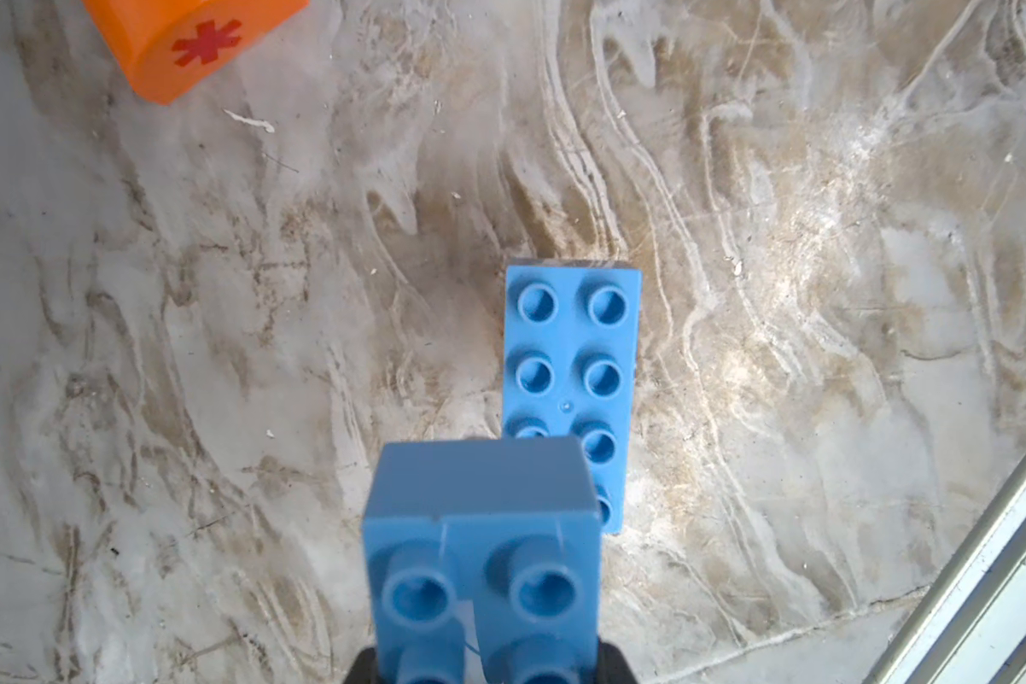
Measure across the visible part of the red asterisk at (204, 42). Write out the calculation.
True span ≈ 2.1 cm
Opposite edges: (173, 45), (240, 39)
Span in the image = √((240 - 173)² + (45 - 39)²) = 67 px
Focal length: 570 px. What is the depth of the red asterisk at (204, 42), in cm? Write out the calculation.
Depth = focal length · true span / span in the image = 570 · 2.1 / 67 = 17.9 cm
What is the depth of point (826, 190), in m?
0.198
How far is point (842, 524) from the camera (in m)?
0.225
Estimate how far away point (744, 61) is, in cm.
19.0
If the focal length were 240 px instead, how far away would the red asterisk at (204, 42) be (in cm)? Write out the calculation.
Depth = focal length · true span / span in the image = 240 · 2.1 / 67 = 7.5 cm
